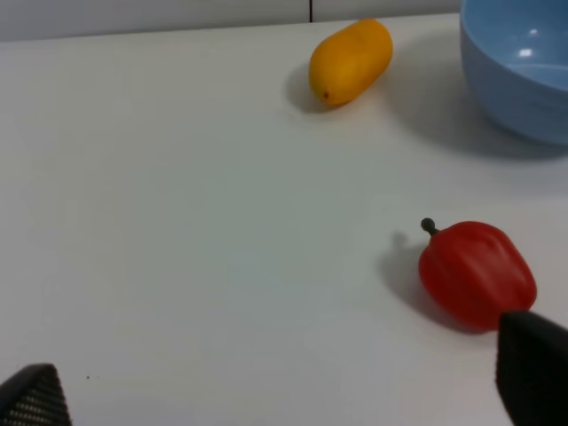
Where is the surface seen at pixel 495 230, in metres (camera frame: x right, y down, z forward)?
(0.145, 0.010, 0.380)

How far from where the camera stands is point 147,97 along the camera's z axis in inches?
22.46

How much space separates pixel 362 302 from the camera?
416 mm

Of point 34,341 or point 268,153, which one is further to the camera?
point 268,153

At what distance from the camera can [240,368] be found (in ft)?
1.258

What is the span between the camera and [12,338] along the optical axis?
39.9 cm

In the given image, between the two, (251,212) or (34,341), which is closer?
(34,341)

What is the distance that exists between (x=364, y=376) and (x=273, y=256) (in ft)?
0.399

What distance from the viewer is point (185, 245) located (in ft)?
1.478

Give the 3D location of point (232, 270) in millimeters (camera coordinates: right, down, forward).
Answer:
(-45, 44, 435)

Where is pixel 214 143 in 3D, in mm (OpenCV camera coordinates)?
(-73, -72, 527)

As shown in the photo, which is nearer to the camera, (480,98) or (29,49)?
(480,98)

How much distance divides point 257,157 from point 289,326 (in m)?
0.180

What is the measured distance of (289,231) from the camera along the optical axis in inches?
18.10

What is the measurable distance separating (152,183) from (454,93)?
0.326 metres

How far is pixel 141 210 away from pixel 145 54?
232mm

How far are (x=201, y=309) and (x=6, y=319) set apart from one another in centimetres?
14.6

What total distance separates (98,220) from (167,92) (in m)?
0.176

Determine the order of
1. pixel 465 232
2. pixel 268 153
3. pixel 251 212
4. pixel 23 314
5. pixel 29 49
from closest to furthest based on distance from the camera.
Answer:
pixel 465 232 < pixel 23 314 < pixel 251 212 < pixel 268 153 < pixel 29 49

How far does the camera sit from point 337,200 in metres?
0.481

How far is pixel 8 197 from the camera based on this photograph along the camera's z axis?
48.3 cm

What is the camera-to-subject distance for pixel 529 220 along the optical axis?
0.465 metres

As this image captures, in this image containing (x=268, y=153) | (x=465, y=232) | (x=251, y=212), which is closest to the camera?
(x=465, y=232)
